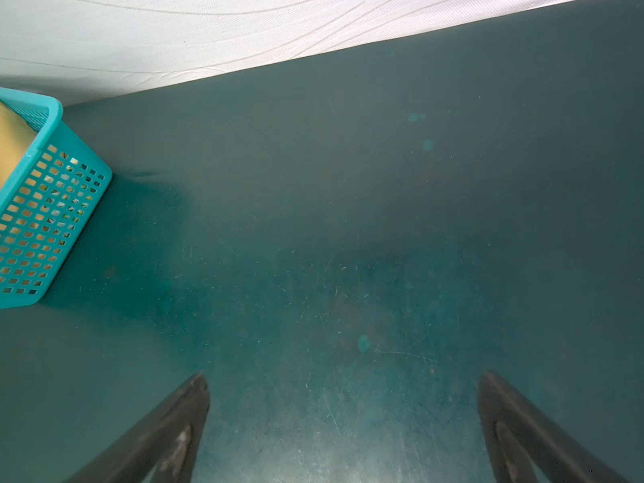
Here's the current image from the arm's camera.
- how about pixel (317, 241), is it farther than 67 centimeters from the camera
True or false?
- false
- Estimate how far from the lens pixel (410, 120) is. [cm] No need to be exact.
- roughly 33 centimeters
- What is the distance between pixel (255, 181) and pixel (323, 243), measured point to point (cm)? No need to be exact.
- roughly 13 centimeters
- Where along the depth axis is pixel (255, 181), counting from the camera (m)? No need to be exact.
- roughly 0.37 meters
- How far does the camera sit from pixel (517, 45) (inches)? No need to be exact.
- roughly 13 inches
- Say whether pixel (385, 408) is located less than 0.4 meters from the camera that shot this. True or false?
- true
